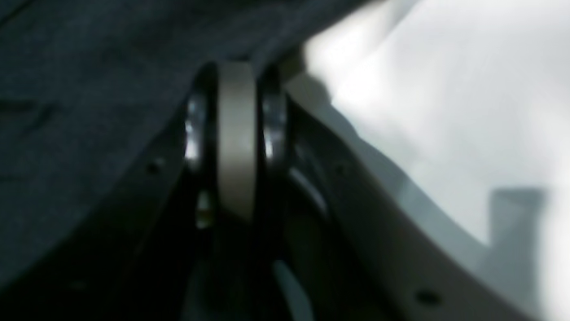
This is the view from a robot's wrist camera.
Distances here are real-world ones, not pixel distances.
* **the spot at pixel (514,201) ↔ the spot at pixel (567,298) distance:** 2.1 cm
* **the spot at pixel (514,201) camera depth:** 9.5 cm
* **camera range to the spot at pixel (377,94):** 10.2 cm
* **depth order the spot at pixel (309,89) vs the spot at pixel (173,184) - farther:** the spot at pixel (309,89)
